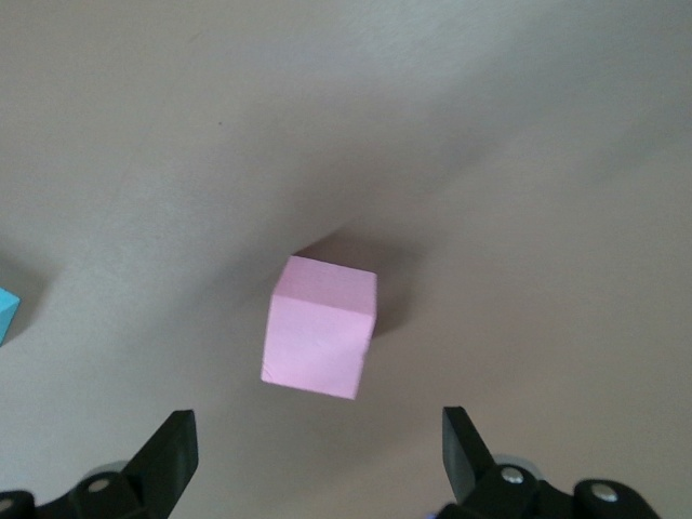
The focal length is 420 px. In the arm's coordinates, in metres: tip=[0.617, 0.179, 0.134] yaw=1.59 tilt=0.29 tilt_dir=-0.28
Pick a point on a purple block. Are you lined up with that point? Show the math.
Purple block: at (322, 310)
Going straight down, the gripper lands at: (338, 321)
Offset right in the image ≈ -0.008 m
Offset up in the image ≈ 0.006 m
Image right, in the arm's axes = (cos(yaw), sin(yaw)) = (cos(1.59), sin(1.59)) = (-0.019, 1.000)
Image up, in the arm's axes = (-sin(yaw), cos(yaw)) = (-1.000, -0.019)
Move = offset right × image right + offset up × image up = -0.008 × (-0.019, 1.000) + 0.006 × (-1.000, -0.019) = (-0.006, -0.008) m
Target = tip + move = (0.617, 0.179) + (-0.006, -0.008) = (0.611, 0.171) m
Distance to move = √((-0.006)² + (-0.008)²) = 0.010 m
Lined up (within 0.02 m)? 0.010 < 0.02, so yes
